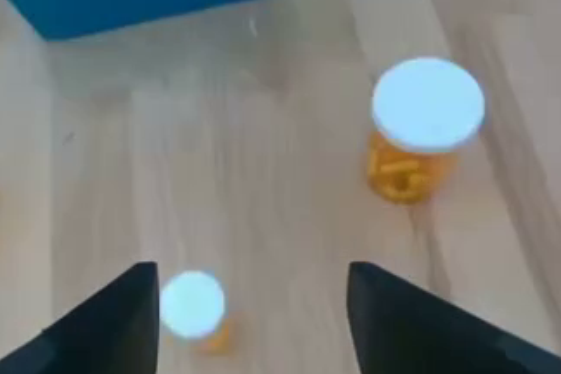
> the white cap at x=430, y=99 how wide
Just about 45 millimetres.
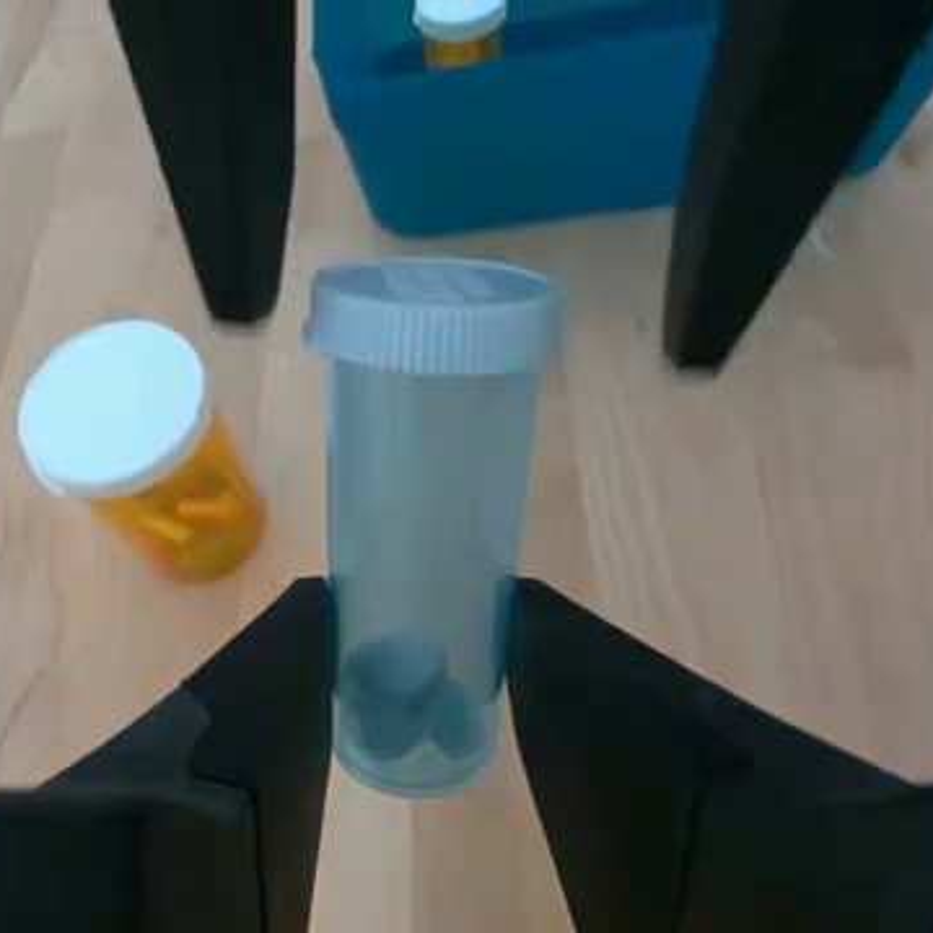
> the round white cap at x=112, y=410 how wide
Just about 45 millimetres.
